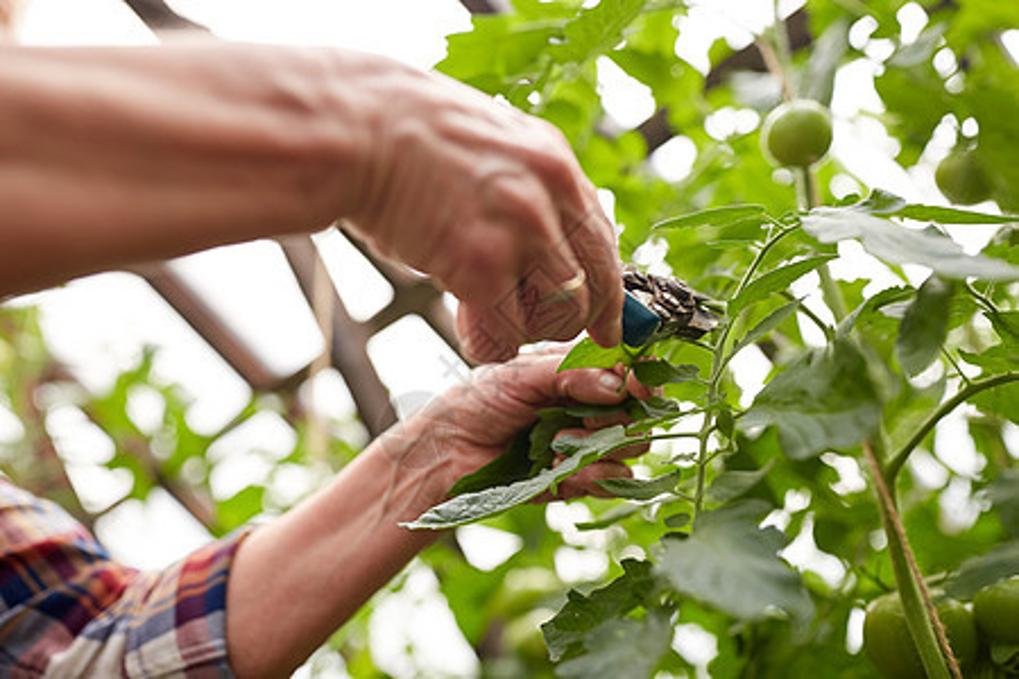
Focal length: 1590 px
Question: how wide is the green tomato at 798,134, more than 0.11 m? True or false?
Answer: false

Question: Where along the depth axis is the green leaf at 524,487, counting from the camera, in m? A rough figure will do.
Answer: around 0.83 m

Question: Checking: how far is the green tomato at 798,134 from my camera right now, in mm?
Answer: around 1040 mm

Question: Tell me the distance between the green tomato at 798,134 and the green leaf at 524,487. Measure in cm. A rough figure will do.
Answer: around 35 cm

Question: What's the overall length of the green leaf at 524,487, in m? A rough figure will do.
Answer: around 0.12 m

